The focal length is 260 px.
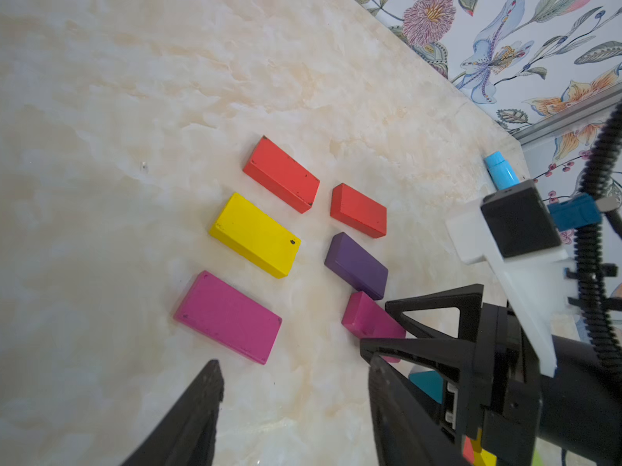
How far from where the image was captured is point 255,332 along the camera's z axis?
161mm

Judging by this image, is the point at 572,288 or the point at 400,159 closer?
the point at 572,288

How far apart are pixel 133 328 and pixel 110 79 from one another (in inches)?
5.76

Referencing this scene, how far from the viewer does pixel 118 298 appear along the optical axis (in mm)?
136

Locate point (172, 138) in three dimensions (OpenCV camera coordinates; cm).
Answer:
(-9.5, -6.1, 17.4)

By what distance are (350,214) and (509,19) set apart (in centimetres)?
50.7

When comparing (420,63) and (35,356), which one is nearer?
(35,356)

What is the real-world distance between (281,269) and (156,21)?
0.649ft

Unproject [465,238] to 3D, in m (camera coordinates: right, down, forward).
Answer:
(0.082, 0.003, 0.144)

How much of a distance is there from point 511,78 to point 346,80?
0.485 meters

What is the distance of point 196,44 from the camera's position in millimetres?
203

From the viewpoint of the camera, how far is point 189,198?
0.171 meters

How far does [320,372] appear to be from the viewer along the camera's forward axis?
19.7 cm

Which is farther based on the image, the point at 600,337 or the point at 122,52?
the point at 122,52

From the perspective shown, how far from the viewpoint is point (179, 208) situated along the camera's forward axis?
0.166 metres

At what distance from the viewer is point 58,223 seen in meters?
0.128

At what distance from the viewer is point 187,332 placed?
5.99 inches
